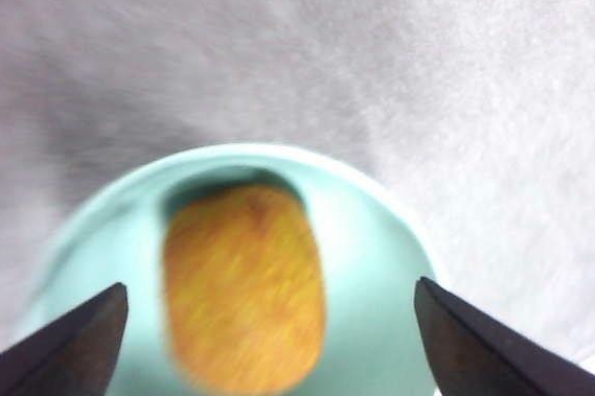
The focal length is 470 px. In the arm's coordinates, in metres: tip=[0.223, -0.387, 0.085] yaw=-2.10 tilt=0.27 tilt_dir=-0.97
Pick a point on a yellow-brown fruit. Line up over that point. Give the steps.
Yellow-brown fruit: pixel (246, 288)
Spot straight below the gripper: (269, 269)
Offset right in the picture ≈ -0.007 m
Offset up in the picture ≈ -0.006 m
Picture right, in the arm's axes = (cos(yaw), sin(yaw)) = (cos(-2.10), sin(-2.10)) = (-0.505, -0.863)
Picture up, in the arm's axes = (-sin(yaw), cos(yaw)) = (0.863, -0.505)
Move = offset right × picture right + offset up × picture up = -0.007 × (-0.505, -0.863) + (-0.006) × (0.863, -0.505) = (-0.002, 0.009) m
Goal = tip + move = (0.223, -0.387) + (-0.002, 0.009) = (0.221, -0.378) m
Distance to move = √((-0.002)² + 0.009²) = 0.009 m
Lined up before moving (within 0.02 m)? 0.009 < 0.02, so yes
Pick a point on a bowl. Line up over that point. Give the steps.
Bowl: pixel (381, 347)
Spot straight below the gripper: (269, 269)
Offset right in the picture ≈ 0.050 m
Offset up in the picture ≈ -0.048 m
Picture right, in the arm's axes = (cos(yaw), sin(yaw)) = (cos(-2.10), sin(-2.10)) = (-0.505, -0.863)
Picture up, in the arm's axes = (-sin(yaw), cos(yaw)) = (0.863, -0.505)
Move = offset right × picture right + offset up × picture up = 0.050 × (-0.505, -0.863) + (-0.048) × (0.863, -0.505) = (-0.067, -0.019) m
Goal = tip + move = (0.223, -0.387) + (-0.067, -0.019) = (0.156, -0.406) m
Distance to move = √((-0.067)² + (-0.019)²) = 0.070 m
Lined up before moving (within 0.02 m)? 0.070 ≥ 0.02, so no
